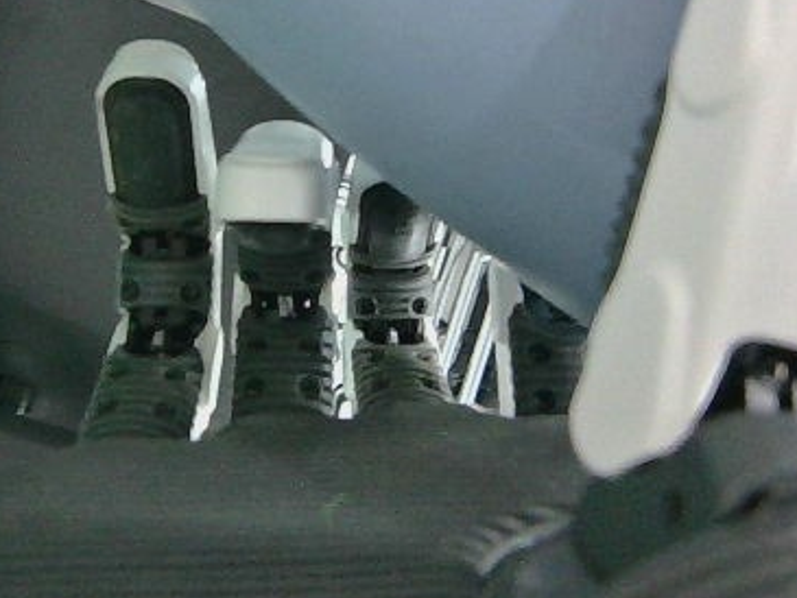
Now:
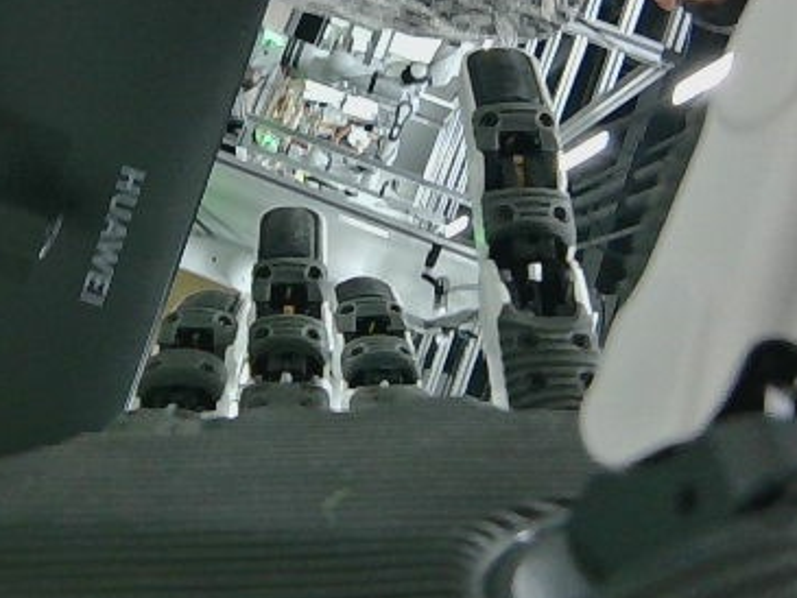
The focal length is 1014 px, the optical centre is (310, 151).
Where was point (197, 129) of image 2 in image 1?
hidden
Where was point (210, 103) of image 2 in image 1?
hidden
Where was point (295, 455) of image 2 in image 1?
on the gripper
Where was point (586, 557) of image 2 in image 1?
on the gripper
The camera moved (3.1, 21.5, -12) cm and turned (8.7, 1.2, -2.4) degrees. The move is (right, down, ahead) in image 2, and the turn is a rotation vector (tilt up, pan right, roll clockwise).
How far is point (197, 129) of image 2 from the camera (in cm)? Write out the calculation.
Match in image 1: hidden, so can't triangulate
Estimated depth ~ 70.5 cm
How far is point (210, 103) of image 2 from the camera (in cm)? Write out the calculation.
Match in image 1: hidden, so can't triangulate
Estimated depth ~ 70.1 cm
